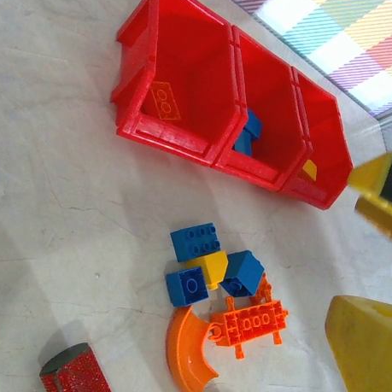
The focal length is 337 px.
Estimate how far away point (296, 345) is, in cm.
41.6
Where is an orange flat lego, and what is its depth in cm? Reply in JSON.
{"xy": [167, 100], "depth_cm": 38.9}
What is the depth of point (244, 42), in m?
0.424
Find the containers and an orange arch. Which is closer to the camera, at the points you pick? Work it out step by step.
Containers: pixel (185, 59), depth ≈ 44.7 cm
Orange arch: pixel (190, 358), depth ≈ 30.6 cm
Depths: 30.6 < 44.7
Answer: orange arch
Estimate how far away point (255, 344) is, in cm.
37.6
